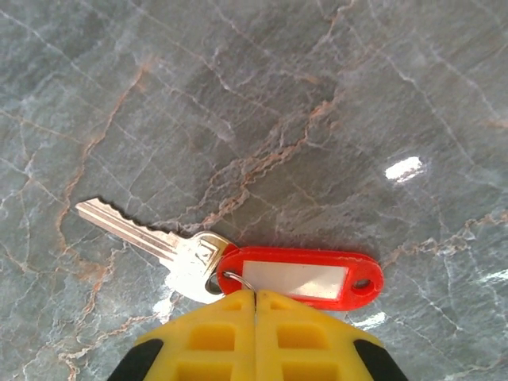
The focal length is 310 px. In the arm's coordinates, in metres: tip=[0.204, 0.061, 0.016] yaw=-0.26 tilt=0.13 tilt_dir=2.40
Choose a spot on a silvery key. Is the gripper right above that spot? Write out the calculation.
Silvery key: at (152, 239)
Where the gripper would land: (260, 292)
Error right in the image ~ -0.033 m
Error up in the image ~ 0.018 m
Image right, in the arm's axes = (cos(yaw), sin(yaw)) = (cos(-0.26), sin(-0.26)) = (0.966, -0.257)
Image up, in the arm's axes = (-sin(yaw), cos(yaw)) = (0.257, 0.966)
Move = error right * image right + error up * image up = -0.033 * (0.966, -0.257) + 0.018 * (0.257, 0.966) = (-0.027, 0.026) m
Goal = tip + move = (0.204, 0.061) + (-0.027, 0.026) = (0.177, 0.087) m
Distance to move = sqrt((-0.027)**2 + 0.026**2) = 0.037 m
Lined up (within 0.02 m)? 0.037 >= 0.02, so no
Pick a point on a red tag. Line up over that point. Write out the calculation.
Red tag: at (302, 278)
Where the gripper would land: (260, 292)
Error right in the image ~ 0.012 m
Error up in the image ~ 0.009 m
Image right, in the arm's axes = (cos(yaw), sin(yaw)) = (cos(-0.26), sin(-0.26)) = (0.966, -0.257)
Image up, in the arm's axes = (-sin(yaw), cos(yaw)) = (0.257, 0.966)
Move = error right * image right + error up * image up = 0.012 * (0.966, -0.257) + 0.009 * (0.257, 0.966) = (0.014, 0.006) m
Goal = tip + move = (0.204, 0.061) + (0.014, 0.006) = (0.218, 0.067) m
Distance to move = sqrt(0.014**2 + 0.006**2) = 0.015 m
Lined up before moving (within 0.02 m)? 0.015 < 0.02, so yes
